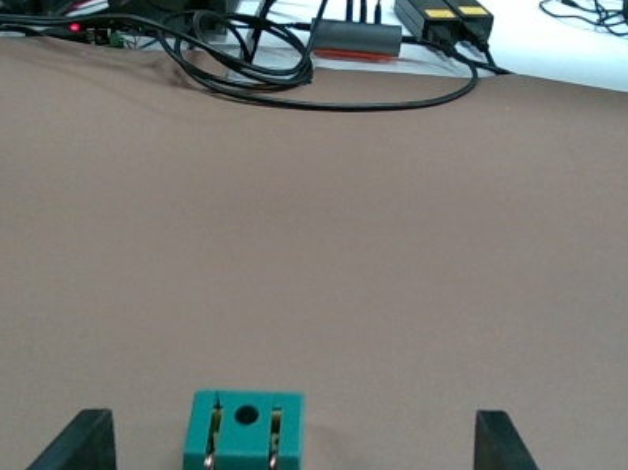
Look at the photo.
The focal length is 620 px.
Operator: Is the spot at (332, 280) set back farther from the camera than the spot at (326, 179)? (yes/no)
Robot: No
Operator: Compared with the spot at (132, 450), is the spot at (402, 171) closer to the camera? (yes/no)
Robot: No
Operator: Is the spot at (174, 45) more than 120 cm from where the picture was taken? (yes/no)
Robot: No
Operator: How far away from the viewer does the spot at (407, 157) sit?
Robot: 46.6 cm
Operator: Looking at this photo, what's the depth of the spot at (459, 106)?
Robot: 53.8 cm
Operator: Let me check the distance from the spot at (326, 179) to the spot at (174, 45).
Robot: 22.5 cm
